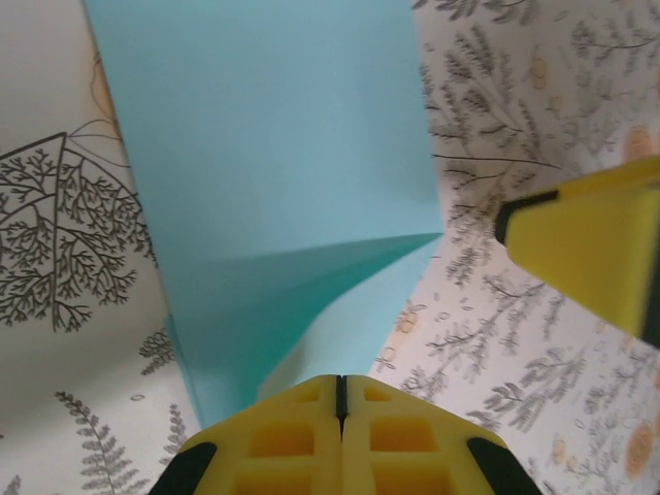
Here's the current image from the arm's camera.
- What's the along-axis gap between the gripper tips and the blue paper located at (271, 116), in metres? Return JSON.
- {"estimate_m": 0.057}
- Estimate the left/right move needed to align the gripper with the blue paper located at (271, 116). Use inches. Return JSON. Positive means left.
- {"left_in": 0.8}
